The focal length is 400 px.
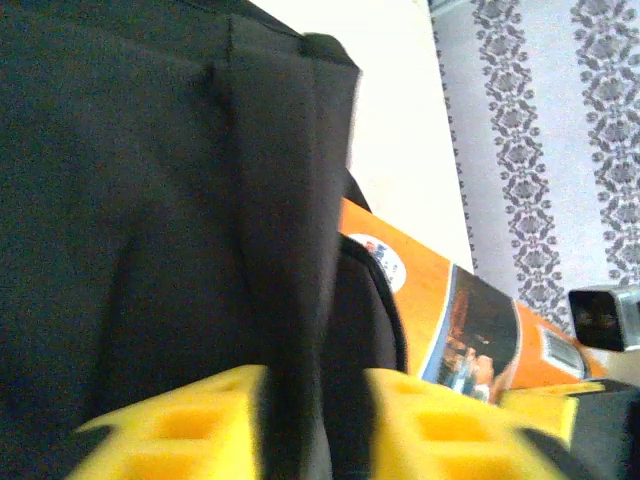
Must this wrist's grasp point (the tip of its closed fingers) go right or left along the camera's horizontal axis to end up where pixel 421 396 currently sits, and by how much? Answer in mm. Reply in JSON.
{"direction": "right", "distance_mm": 20}

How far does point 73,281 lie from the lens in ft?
0.316

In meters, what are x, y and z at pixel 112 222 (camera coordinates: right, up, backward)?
(-0.053, 0.005, -0.103)

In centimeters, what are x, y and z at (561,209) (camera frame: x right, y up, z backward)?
(39.7, 5.4, -62.3)

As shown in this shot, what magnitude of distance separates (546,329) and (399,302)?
0.355 ft

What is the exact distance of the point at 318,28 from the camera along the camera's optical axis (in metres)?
0.417

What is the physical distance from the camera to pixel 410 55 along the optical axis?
21.97 inches

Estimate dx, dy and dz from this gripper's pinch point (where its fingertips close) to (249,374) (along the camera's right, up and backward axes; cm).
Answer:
(-1.5, 0.6, 0.9)

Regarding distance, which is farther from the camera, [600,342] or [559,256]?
[559,256]

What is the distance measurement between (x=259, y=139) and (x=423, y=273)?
185 millimetres

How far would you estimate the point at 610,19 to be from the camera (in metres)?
0.542

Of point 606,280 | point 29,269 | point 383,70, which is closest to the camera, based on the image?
point 29,269

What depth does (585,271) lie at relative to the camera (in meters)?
0.616

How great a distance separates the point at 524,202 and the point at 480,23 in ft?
1.012

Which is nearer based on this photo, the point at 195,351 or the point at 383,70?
the point at 195,351

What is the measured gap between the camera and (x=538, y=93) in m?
0.615

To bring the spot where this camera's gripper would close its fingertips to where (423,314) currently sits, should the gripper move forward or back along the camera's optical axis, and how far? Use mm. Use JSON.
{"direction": "forward", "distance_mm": 148}

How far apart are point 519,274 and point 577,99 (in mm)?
290

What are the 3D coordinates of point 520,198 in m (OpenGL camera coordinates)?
(0.350, 0.076, -0.661)

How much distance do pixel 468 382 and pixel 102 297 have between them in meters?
0.211

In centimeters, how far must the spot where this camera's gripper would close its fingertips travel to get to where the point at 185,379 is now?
3.2

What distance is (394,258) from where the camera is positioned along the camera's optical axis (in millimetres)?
266

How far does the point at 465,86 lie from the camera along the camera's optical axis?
0.686 m

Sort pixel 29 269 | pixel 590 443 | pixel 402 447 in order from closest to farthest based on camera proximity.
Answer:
pixel 402 447 → pixel 29 269 → pixel 590 443

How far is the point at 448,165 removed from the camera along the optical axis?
0.614 metres

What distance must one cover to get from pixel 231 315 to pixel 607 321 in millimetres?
268

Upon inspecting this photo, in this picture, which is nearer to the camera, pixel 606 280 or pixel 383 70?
pixel 383 70
